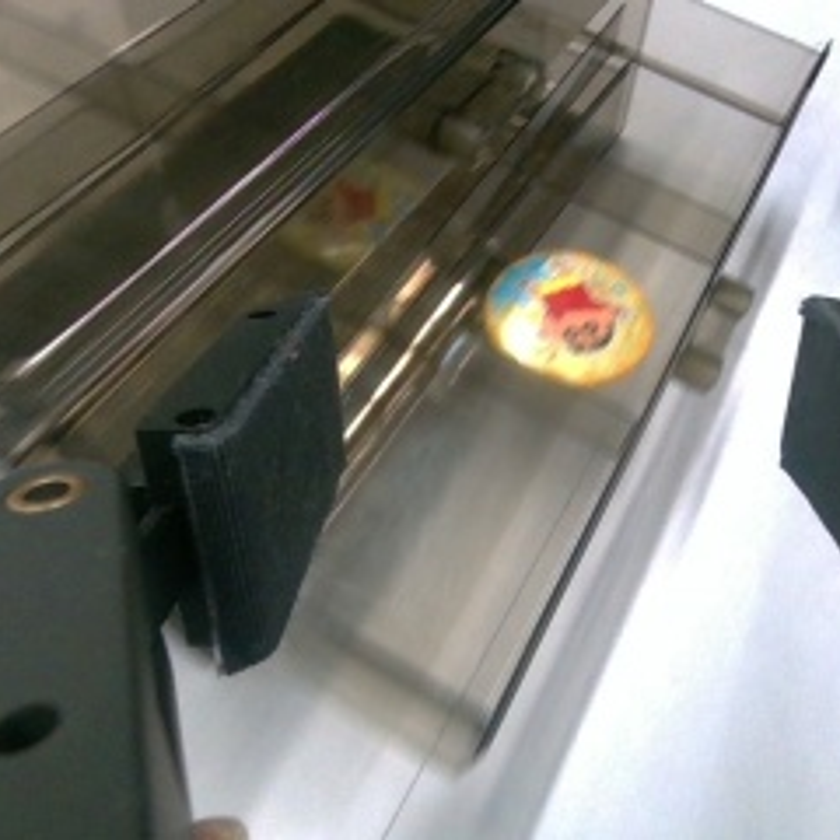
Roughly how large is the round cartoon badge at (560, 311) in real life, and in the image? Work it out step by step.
Real size ≈ 4.3 cm
Edges: (495, 286), (648, 347)
Size in pixels = √((648 - 495)² + (347 - 286)²) = 165 px
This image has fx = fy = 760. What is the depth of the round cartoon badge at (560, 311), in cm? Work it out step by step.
Distance = focal length · real size / size in pixels = 760 · 4.3 / 165 = 19.8 cm
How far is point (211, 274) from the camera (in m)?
0.12
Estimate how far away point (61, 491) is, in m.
0.08
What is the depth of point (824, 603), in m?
0.20
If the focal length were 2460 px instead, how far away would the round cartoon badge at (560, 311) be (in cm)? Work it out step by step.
Distance = focal length · real size / size in pixels = 2460 · 4.3 / 165 = 64.1 cm
